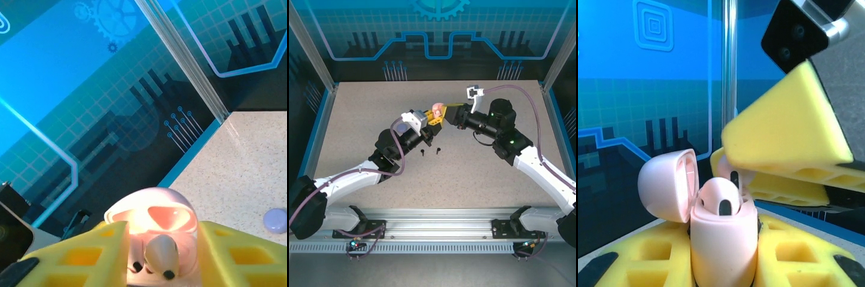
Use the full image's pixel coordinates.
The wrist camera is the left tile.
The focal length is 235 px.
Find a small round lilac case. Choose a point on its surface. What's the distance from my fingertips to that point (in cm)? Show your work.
Where the fingertips would meet: pixel (163, 232), depth ≈ 9.3 cm
Small round lilac case: pixel (278, 220), depth ≈ 42.9 cm
Ahead = object depth − fingertip depth = 42.9 − 9.3 = 33.6 cm
Right of the fingertips ≈ 21.7 cm
Down from the fingertips ≈ 10.3 cm
Distance = √(ahead² + right² + down²) = √(33.6² + 21.7² + 10.3²) = 41.3 cm
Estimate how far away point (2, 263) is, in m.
0.130
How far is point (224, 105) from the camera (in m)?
0.873
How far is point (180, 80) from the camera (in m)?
0.825
